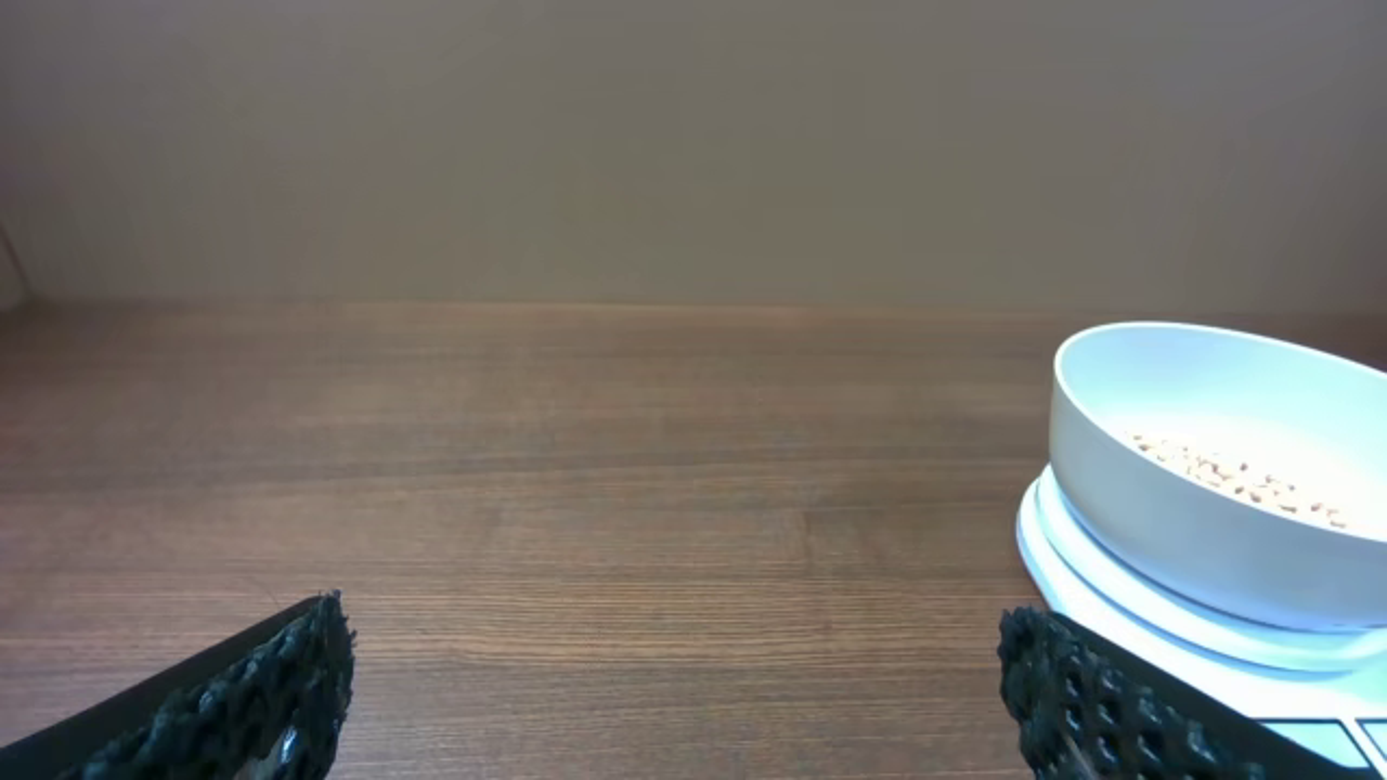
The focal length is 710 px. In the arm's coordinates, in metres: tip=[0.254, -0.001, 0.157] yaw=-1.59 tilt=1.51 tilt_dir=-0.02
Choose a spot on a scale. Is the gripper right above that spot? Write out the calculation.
Scale: at (1297, 679)
Where the gripper would land: below the image
Error right in the image ≈ 0.233 m
Error up in the image ≈ 0.111 m
Image right, in the arm's axes = (cos(yaw), sin(yaw)) = (cos(-1.59), sin(-1.59)) = (-0.019, -1.000)
Image up, in the arm's axes = (-sin(yaw), cos(yaw)) = (1.000, -0.019)
Move = error right * image right + error up * image up = 0.233 * (-0.019, -1.000) + 0.111 * (1.000, -0.019) = (0.107, -0.235) m
Goal = tip + move = (0.254, -0.001) + (0.107, -0.235) = (0.361, -0.236) m
Distance to move = sqrt(0.107^2 + (-0.235)^2) = 0.258 m
Lined up (within 0.02 m)? 0.258 >= 0.02, so no
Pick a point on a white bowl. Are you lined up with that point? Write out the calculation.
White bowl: at (1273, 401)
Where the gripper would land: below the image
Error right in the image ≈ 0.289 m
Error up in the image ≈ 0.234 m
Image right, in the arm's axes = (cos(yaw), sin(yaw)) = (cos(-1.59), sin(-1.59)) = (-0.019, -1.000)
Image up, in the arm's axes = (-sin(yaw), cos(yaw)) = (1.000, -0.019)
Move = error right * image right + error up * image up = 0.289 * (-0.019, -1.000) + 0.234 * (1.000, -0.019) = (0.229, -0.293) m
Goal = tip + move = (0.254, -0.001) + (0.229, -0.293) = (0.483, -0.294) m
Distance to move = sqrt(0.229^2 + (-0.293)^2) = 0.372 m
Lined up (within 0.02 m)? 0.372 >= 0.02, so no
